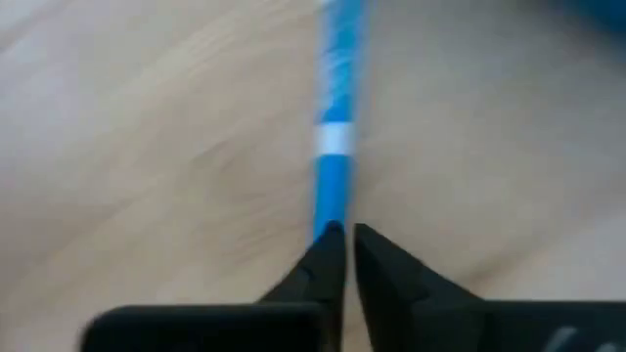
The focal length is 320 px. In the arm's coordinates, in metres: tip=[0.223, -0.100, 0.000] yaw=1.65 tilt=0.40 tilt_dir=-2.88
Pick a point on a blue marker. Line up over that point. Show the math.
Blue marker: pixel (333, 166)
Going straight down, the gripper lands at: (344, 228)
Error right in the picture: about -0.005 m
Error up in the picture: about 0.024 m
Picture right, in the arm's axes = (cos(yaw), sin(yaw)) = (cos(1.65), sin(1.65)) = (-0.079, 0.997)
Picture up, in the arm's axes = (-sin(yaw), cos(yaw)) = (-0.997, -0.079)
Move = error right * picture right + error up * picture up = -0.005 * (-0.079, 0.997) + 0.024 * (-0.997, -0.079) = (-0.024, -0.007) m
New position = tip + move = (0.223, -0.100) + (-0.024, -0.007) = (0.199, -0.107) m
Length of the move = sqrt((-0.024)^2 + (-0.007)^2) = 0.025 m
Lined up already (within 0.02 m)? 0.025 >= 0.02, so no
